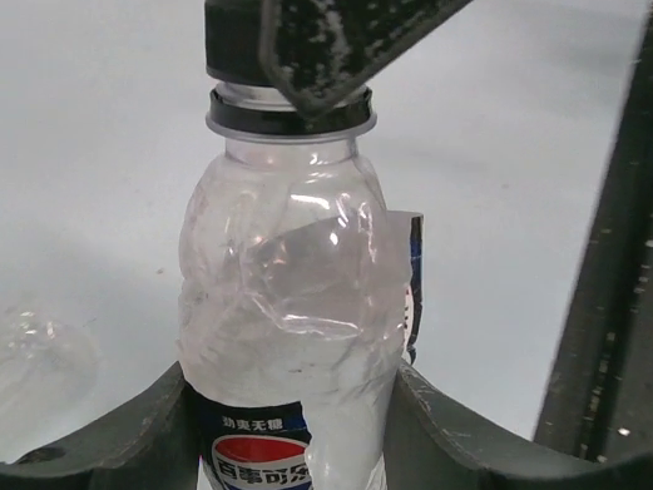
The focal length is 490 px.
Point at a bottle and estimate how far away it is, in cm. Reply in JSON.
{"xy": [296, 262], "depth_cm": 9.4}
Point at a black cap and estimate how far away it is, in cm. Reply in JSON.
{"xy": [232, 20], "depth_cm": 8.1}
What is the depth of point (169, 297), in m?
0.32
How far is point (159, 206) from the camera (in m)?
0.35
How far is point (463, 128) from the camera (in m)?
0.34
